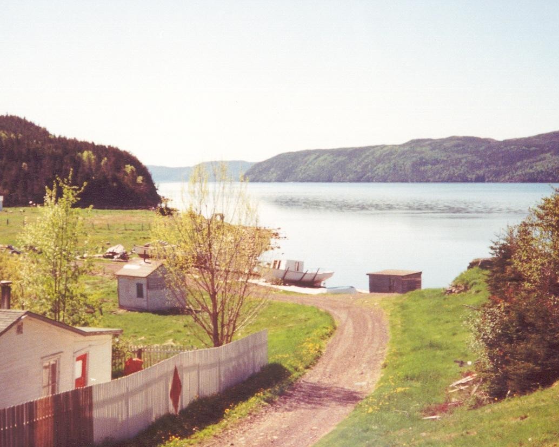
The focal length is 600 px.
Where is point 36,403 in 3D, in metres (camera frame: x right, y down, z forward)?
(-6.83, 5.05, 16.74)

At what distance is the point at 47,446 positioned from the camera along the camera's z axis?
16910 mm

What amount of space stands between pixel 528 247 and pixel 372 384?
376 inches

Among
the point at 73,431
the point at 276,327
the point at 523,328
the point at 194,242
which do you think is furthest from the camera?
the point at 276,327

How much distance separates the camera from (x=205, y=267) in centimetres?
2992

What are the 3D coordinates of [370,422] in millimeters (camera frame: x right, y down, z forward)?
(3043, 6740, 21153)

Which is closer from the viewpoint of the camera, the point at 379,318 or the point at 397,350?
the point at 397,350

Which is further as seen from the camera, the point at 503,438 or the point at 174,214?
the point at 174,214

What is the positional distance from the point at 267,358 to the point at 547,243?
49.5 ft

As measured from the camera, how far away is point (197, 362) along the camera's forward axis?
24.3 meters

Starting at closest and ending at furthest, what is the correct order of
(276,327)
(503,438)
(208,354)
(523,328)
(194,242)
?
(503,438) → (523,328) → (208,354) → (194,242) → (276,327)

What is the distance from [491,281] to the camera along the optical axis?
29.0 metres

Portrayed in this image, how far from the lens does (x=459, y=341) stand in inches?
1309

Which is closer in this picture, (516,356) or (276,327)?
(516,356)

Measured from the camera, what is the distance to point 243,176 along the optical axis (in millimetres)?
31523

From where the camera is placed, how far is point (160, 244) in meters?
32.3

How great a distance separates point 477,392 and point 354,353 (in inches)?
503

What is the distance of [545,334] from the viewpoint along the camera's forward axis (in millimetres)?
20279

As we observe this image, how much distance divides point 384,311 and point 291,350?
51.8 feet

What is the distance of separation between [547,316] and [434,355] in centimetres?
1054

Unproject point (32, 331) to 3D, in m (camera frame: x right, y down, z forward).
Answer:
(-8.93, 3.91, 21.38)

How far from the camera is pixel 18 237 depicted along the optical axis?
35.0 meters

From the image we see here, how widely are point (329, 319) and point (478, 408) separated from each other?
24471mm
